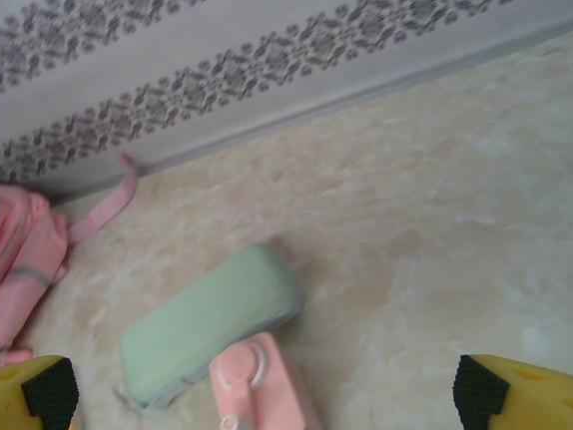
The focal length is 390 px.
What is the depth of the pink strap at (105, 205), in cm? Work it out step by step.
Real span ≈ 13.2 cm
Endpoints: (80, 241), (133, 167)
Apparent span = √((133 − 80)² + (241 − 167)²) = 91 px
Depth = focal length × real span / apparent span = 390 × 13.2 / 91 = 56.6 cm
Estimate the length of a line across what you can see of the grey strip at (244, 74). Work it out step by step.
Real span ≈ 6.2 cm
Endpoints: (235, 50), (252, 95)
Apparent span = √((252 − 235)² + (95 − 50)²) = 48 px
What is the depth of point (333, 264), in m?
0.375
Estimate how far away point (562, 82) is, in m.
0.399
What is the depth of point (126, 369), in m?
0.342
